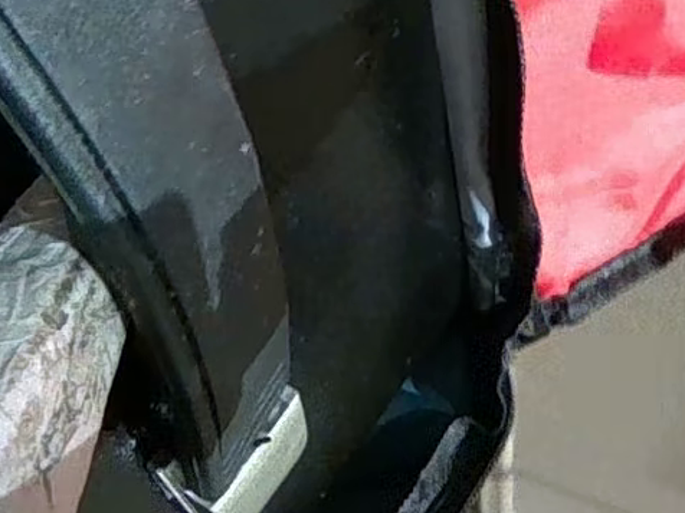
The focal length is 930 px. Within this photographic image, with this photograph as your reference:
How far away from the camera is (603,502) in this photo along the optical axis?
0.597 meters

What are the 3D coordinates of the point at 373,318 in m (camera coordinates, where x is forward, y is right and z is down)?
(0.196, 0.007, 0.013)

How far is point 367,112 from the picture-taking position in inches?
6.68

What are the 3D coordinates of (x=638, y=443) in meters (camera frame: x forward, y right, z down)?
(0.531, 0.172, 0.109)

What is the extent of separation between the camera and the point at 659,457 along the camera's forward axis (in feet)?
1.736

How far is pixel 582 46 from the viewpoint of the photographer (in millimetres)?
227

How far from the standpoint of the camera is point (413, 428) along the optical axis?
0.220 meters

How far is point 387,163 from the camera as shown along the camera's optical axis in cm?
18.1

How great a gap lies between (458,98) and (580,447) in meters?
0.433

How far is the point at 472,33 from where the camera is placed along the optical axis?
17.6 centimetres

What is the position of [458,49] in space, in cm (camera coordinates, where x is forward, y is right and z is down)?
(17.9, 2.3, -4.0)

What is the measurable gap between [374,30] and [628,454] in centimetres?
44.8

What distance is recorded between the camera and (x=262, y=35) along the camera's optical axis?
14.0 centimetres

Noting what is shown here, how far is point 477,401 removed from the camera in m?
0.227
